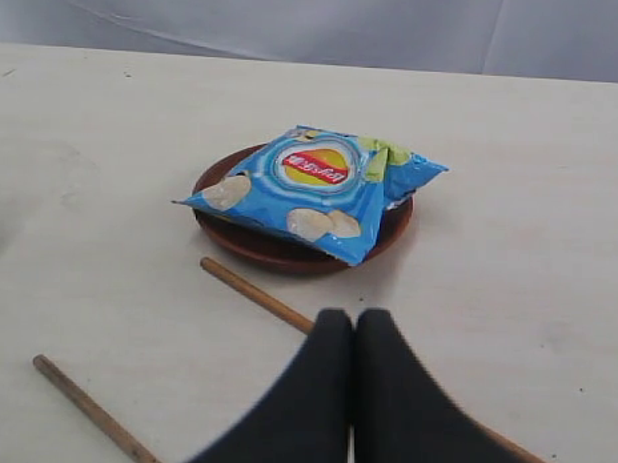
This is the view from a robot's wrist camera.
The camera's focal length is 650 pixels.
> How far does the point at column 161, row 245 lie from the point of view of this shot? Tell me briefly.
Depth: 43.8 centimetres.
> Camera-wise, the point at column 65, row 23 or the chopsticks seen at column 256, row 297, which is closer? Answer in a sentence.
It's the chopsticks seen at column 256, row 297.
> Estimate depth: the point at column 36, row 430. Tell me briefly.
32.7 centimetres from the camera.
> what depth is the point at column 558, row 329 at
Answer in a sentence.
Its depth is about 38.5 centimetres.
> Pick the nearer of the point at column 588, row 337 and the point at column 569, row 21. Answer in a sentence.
It's the point at column 588, row 337.
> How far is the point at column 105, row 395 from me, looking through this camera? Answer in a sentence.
It's about 34.3 centimetres away.
